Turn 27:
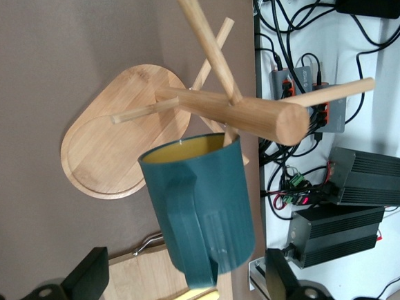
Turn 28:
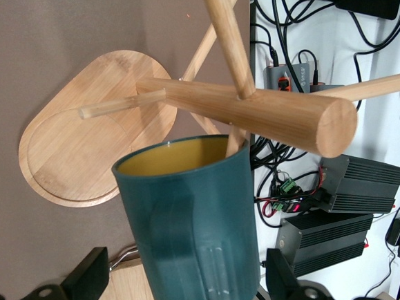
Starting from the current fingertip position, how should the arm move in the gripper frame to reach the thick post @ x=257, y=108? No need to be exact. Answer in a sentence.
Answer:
Move 0.04 m to the right, 0.09 m up and 0.03 m back.
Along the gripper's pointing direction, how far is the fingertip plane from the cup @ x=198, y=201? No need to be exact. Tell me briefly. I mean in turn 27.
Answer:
Around 0.02 m to go.
